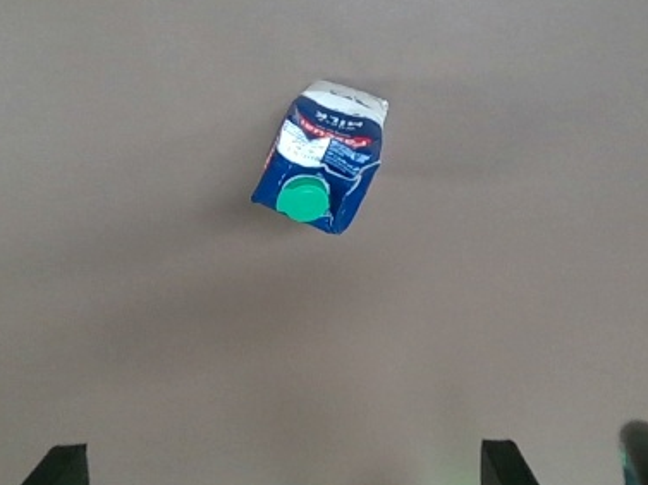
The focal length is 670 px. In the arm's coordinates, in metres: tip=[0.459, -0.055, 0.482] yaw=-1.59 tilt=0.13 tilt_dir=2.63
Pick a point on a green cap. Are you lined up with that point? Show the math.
Green cap: pixel (303, 195)
Going straight down, the gripper lands at: (335, 198)
Offset right in the image ≈ -0.022 m
Offset up in the image ≈ 0.004 m
Image right, in the arm's axes = (cos(yaw), sin(yaw)) = (cos(-1.59), sin(-1.59)) = (-0.019, -1.000)
Image up, in the arm's axes = (-sin(yaw), cos(yaw)) = (1.000, -0.019)
Move = offset right × image right + offset up × image up = -0.022 × (-0.019, -1.000) + 0.004 × (1.000, -0.019) = (0.004, 0.022) m
Goal = tip + move = (0.459, -0.055) + (0.004, 0.022) = (0.463, -0.033) m
Length of the move = √(0.004² + 0.022²) = 0.022 m
Lined up (within 0.02 m)? 0.022 ≥ 0.02, so no
